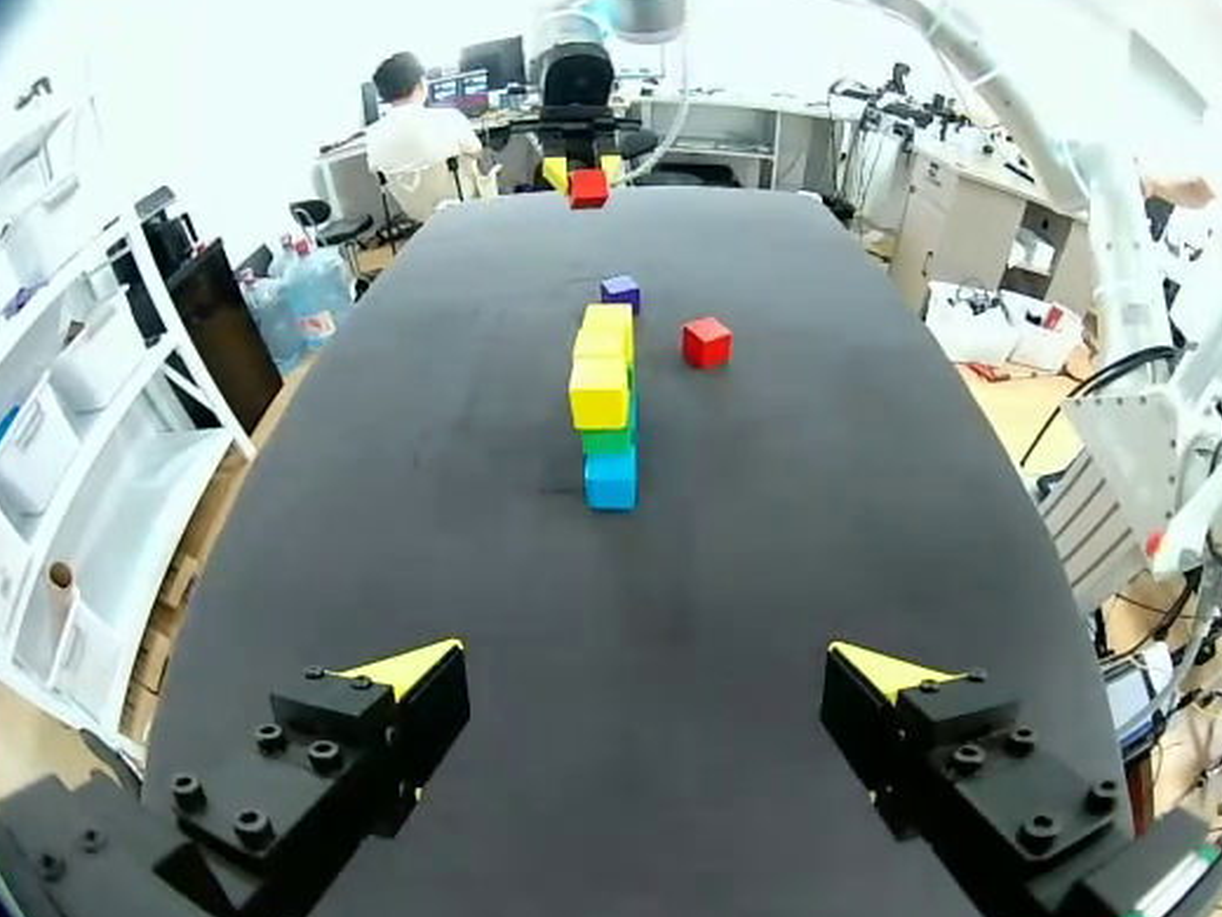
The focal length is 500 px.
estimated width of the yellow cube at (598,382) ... 33 millimetres
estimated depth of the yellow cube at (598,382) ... 276 millimetres
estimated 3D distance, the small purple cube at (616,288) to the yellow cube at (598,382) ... 227 millimetres
